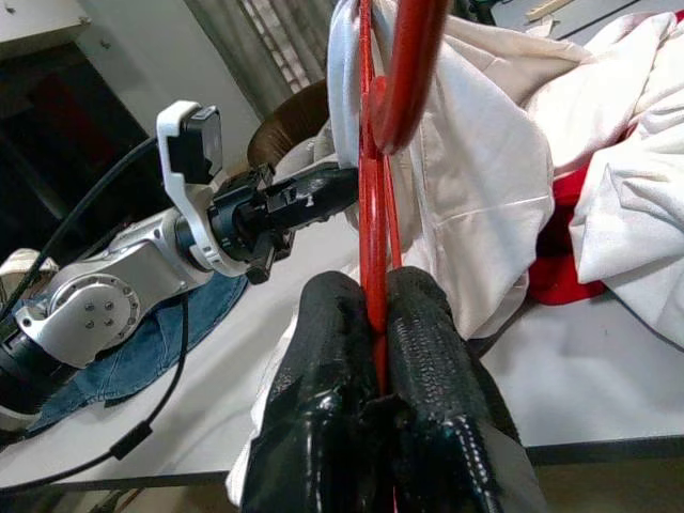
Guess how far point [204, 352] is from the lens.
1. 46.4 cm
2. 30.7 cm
1
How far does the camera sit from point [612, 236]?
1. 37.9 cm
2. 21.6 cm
2
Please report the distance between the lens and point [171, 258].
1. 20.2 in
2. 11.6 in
2
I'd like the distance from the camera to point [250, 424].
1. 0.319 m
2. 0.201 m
1
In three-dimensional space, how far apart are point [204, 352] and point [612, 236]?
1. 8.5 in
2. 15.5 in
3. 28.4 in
2
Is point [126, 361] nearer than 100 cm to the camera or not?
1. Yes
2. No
1
